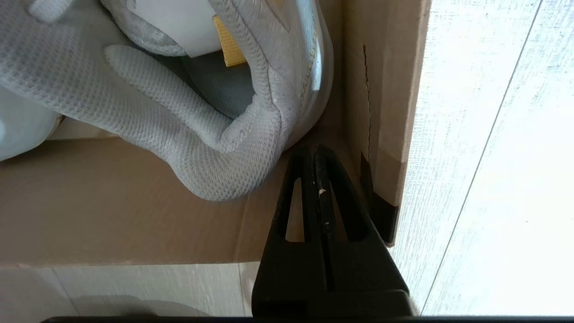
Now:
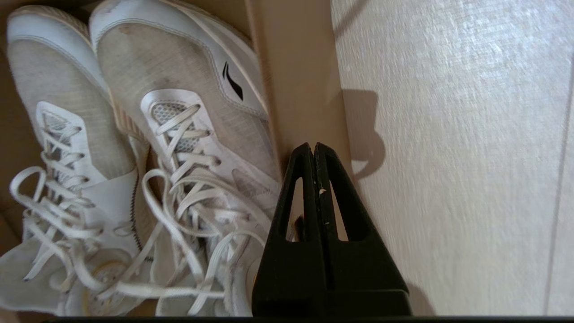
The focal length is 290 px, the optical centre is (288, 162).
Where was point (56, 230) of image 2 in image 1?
out of view
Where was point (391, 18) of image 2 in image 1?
out of view
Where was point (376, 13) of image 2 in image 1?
out of view
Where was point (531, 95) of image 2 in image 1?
out of view
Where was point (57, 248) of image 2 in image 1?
out of view
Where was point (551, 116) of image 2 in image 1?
out of view
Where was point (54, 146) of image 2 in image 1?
out of view
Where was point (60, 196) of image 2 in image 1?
out of view
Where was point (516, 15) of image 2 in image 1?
out of view
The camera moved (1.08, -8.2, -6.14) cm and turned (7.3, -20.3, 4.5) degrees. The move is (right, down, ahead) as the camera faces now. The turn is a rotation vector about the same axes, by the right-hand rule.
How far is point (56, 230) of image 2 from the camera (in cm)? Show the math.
Same point in image 1: out of view, so can't triangulate
Depth by eye ≈ 23.4 cm
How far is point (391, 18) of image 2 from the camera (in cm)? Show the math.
Same point in image 1: out of view, so can't triangulate
Depth by eye ≈ 18.4 cm
